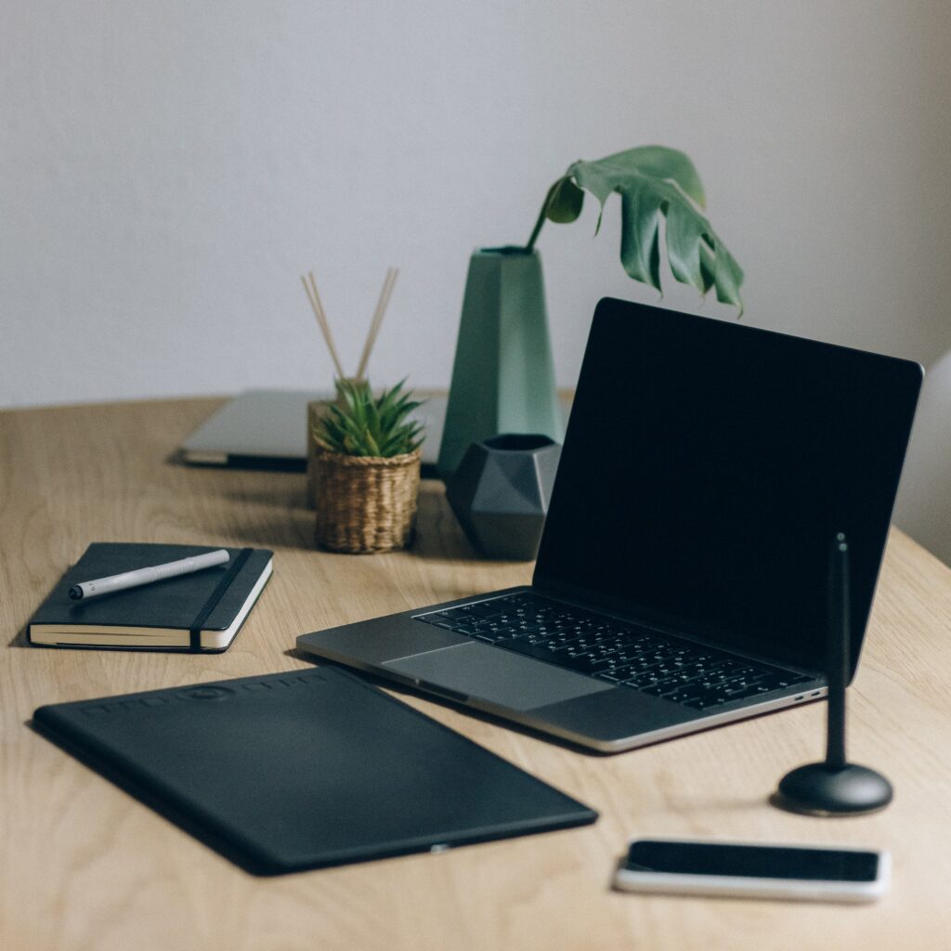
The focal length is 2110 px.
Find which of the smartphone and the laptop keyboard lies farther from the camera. the laptop keyboard
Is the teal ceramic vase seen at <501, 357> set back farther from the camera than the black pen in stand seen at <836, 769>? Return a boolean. true
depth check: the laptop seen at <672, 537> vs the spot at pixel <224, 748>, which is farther the laptop seen at <672, 537>
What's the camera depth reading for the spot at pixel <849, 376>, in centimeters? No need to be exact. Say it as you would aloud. one hundred thirty-one centimetres
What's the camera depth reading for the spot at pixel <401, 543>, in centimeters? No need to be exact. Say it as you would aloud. one hundred sixty-two centimetres
